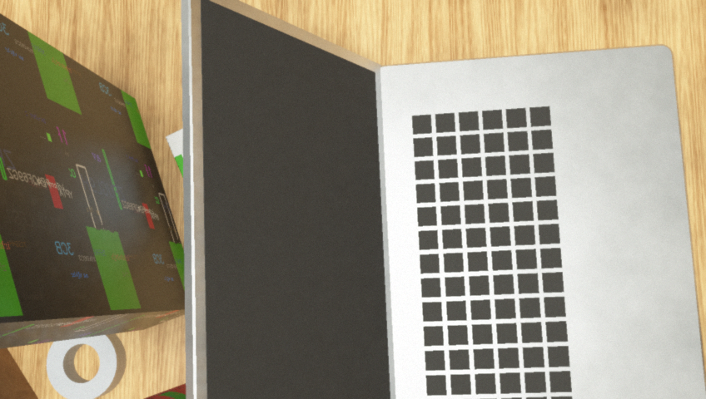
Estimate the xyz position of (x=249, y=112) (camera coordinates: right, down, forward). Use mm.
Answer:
(-66, -55, 467)

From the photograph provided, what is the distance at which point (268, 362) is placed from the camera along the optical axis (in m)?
0.457

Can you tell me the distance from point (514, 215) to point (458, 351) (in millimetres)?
116

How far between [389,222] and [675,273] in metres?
0.224

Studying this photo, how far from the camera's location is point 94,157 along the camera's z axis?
51.0 centimetres

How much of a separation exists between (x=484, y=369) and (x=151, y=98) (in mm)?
364

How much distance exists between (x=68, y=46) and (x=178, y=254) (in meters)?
0.221

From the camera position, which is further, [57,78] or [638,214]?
[638,214]

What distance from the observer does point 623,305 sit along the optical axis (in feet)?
1.868

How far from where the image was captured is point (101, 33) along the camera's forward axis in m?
0.661

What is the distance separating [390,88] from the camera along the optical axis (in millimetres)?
611

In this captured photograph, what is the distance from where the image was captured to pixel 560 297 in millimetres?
574

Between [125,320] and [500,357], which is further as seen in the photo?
[500,357]

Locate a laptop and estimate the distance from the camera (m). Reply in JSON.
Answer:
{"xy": [431, 221], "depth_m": 0.593}

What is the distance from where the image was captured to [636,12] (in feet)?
1.994

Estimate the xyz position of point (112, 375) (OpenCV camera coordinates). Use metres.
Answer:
(-0.196, 0.144, 0.602)

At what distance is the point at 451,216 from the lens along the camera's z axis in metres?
0.592

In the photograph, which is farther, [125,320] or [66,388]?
[66,388]
